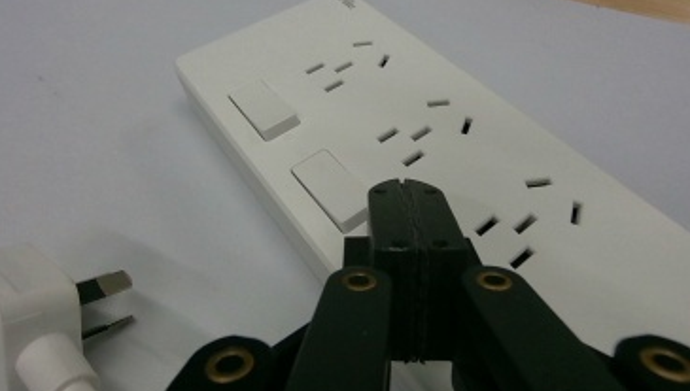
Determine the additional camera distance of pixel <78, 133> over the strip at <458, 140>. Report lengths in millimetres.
Behind the strip at <458, 140>, at a greater camera distance, sits pixel <78, 133>, by 49 millimeters.
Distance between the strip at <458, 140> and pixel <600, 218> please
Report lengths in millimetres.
The strip at <458, 140> and pixel <600, 218> are 47 millimeters apart.
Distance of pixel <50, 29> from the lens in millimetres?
Looking through the camera, pixel <50, 29> is about 225 millimeters away.
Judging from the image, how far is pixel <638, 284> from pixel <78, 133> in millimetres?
The real-world distance between pixel <638, 284> and pixel <78, 133> is approximately 210 millimeters.
